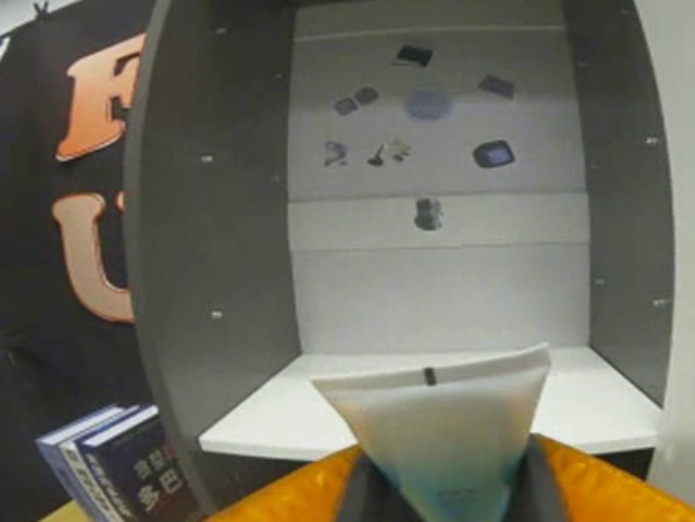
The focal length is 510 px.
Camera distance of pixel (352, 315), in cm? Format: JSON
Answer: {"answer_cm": 67.4}
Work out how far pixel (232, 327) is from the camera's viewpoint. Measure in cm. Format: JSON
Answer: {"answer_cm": 49.5}
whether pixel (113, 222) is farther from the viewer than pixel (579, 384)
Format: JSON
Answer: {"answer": true}
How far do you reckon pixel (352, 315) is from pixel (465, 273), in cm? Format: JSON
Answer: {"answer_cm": 16.3}
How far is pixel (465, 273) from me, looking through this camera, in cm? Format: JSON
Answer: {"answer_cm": 64.0}
